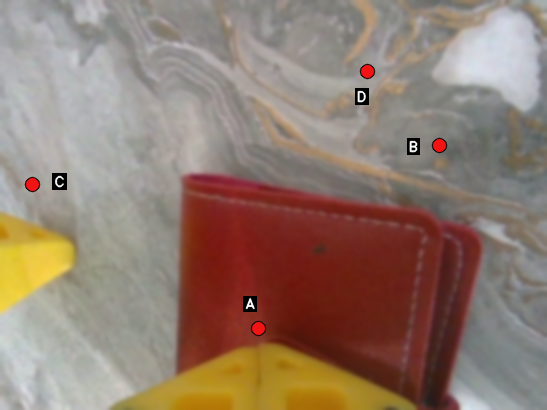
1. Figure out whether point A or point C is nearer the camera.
point A
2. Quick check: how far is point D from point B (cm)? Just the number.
2.5
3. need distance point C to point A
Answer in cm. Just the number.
13.2
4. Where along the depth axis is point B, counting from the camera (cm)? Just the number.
9.4
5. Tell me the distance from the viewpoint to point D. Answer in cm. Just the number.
10.0
